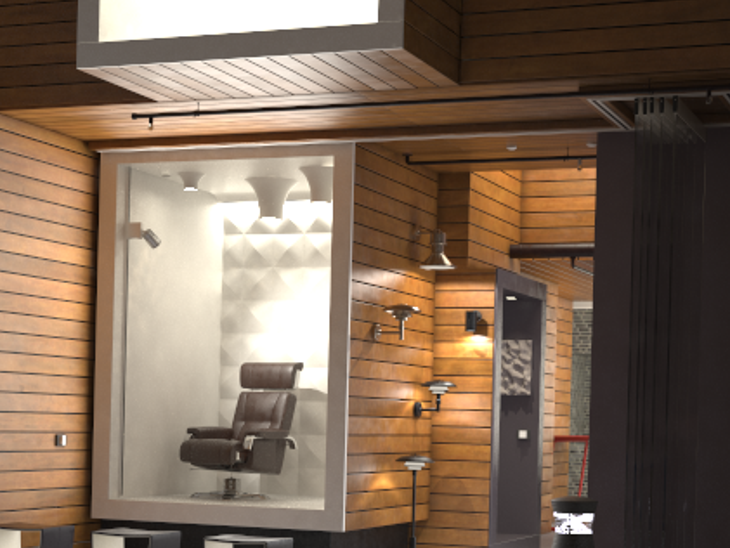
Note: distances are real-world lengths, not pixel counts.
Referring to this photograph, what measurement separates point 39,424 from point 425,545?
324 cm

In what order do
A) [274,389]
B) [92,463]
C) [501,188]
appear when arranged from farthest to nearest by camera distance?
[501,188], [274,389], [92,463]

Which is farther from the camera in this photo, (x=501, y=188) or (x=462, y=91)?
(x=501, y=188)

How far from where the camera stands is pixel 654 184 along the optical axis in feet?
29.3

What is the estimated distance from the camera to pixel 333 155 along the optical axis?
10764 mm

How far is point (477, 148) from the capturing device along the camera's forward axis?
11.1 metres

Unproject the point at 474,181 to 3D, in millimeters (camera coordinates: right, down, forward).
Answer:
(870, -730, 12300)

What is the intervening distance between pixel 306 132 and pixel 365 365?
1.66 m

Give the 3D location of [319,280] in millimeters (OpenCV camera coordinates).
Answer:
(-364, 55, 12542)

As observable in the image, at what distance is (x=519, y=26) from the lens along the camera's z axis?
8.99 meters

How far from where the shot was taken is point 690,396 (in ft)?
30.6

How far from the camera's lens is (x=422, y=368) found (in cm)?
1194

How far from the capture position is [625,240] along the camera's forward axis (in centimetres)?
1007

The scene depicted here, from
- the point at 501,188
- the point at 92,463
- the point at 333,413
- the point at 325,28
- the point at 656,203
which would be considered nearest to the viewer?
the point at 325,28

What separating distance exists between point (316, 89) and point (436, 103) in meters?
0.72

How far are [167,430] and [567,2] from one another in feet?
16.3

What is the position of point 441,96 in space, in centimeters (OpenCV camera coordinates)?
(46, -106, 941)

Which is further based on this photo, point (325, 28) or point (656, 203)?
point (656, 203)

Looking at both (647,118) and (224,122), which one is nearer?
(647,118)

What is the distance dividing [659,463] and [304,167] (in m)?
3.75

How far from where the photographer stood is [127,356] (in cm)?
1149

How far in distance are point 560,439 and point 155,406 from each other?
562 centimetres

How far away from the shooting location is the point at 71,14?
10.2 m
